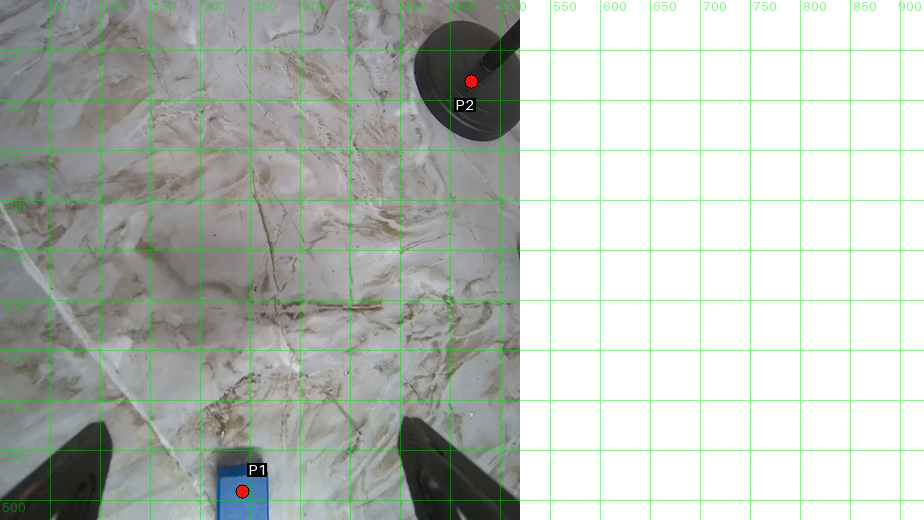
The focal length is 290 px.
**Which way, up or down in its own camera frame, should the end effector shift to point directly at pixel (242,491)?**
Down.

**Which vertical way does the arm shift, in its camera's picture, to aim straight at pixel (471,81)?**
Up.

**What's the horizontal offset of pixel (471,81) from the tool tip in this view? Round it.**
Right by 0.20 m.

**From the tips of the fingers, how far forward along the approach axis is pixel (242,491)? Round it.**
0.04 m.

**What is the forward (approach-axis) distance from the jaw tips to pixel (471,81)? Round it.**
0.25 m.

